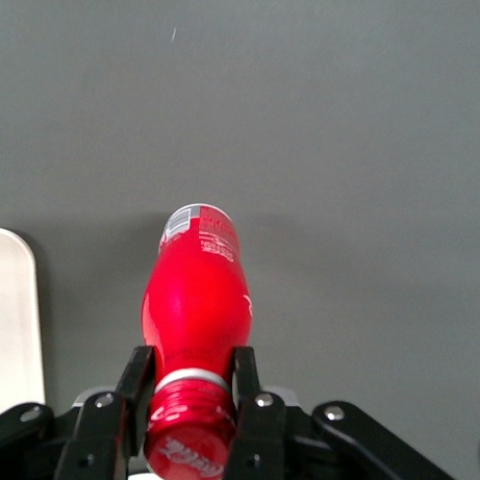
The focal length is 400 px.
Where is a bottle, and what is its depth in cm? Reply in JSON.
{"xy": [196, 302], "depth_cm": 16.5}
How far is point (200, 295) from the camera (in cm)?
16.8
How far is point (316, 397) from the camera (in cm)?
45.8
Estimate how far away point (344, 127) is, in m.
0.368
